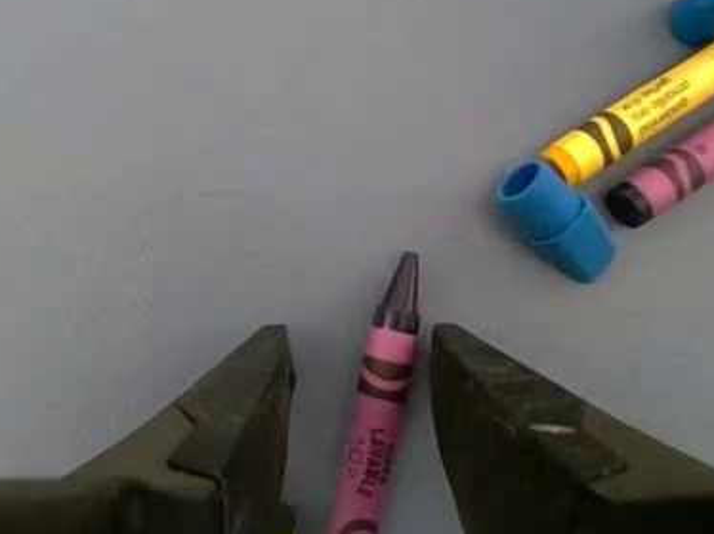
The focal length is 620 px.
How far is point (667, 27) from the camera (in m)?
0.12
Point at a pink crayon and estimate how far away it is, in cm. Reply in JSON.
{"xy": [384, 384], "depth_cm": 10.2}
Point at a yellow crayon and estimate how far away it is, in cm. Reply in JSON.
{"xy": [646, 111], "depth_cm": 10.7}
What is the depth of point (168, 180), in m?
0.11
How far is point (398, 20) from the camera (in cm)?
11.4
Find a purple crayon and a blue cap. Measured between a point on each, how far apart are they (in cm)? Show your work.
Purple crayon: pixel (693, 164), depth ≈ 10.6 cm
Blue cap: pixel (554, 216), depth ≈ 10.3 cm
Gap in the image plane ≈ 2.7 cm
Depth gap = 10.6 - 10.3 = 0.3 cm
Distance = √(gap in the image plane² + depth gap²) = √(2.7² + 0.3²) = 2.7 cm
